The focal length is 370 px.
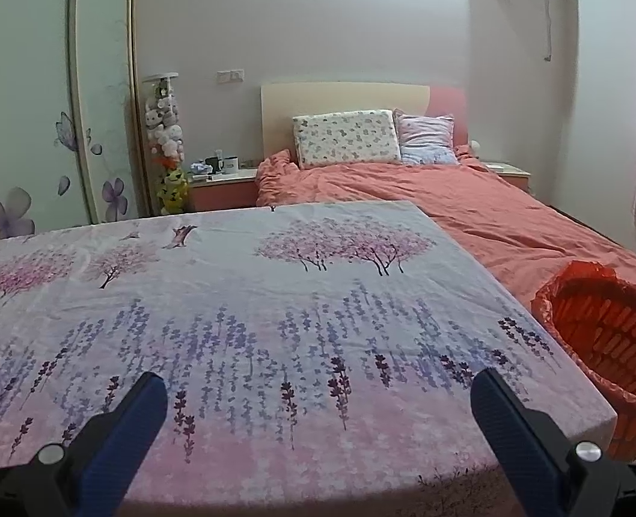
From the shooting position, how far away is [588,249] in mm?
1083

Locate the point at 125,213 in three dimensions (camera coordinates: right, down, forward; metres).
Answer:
(-1.177, -0.285, 2.048)

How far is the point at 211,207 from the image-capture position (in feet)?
7.220

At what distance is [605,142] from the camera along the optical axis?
2160mm

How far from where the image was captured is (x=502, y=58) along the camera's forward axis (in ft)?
7.700

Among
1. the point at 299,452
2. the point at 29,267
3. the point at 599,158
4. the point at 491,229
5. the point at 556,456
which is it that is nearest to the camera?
the point at 556,456

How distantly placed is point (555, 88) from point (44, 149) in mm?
3585

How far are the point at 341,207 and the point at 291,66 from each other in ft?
6.521

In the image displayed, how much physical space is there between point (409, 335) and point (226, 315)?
18.1 centimetres

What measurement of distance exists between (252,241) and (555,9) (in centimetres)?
345.2

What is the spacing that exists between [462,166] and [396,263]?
205.3 cm

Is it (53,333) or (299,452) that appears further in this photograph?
(53,333)

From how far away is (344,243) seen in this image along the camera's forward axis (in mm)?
528

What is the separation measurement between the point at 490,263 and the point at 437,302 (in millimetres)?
757

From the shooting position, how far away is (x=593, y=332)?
17.59 inches

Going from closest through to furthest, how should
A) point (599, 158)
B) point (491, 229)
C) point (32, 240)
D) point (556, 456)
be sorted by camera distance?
point (556, 456) → point (32, 240) → point (491, 229) → point (599, 158)

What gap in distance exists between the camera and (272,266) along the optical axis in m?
0.465

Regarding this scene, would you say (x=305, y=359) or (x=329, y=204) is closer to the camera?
(x=305, y=359)

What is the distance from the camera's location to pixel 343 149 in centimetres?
221.0

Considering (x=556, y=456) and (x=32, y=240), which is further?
(x=32, y=240)

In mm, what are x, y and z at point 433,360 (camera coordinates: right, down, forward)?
(99, 86, 297)

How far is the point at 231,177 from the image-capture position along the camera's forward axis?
215.7 cm

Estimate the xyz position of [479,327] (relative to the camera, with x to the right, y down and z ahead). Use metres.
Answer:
(0.158, 0.067, 0.333)
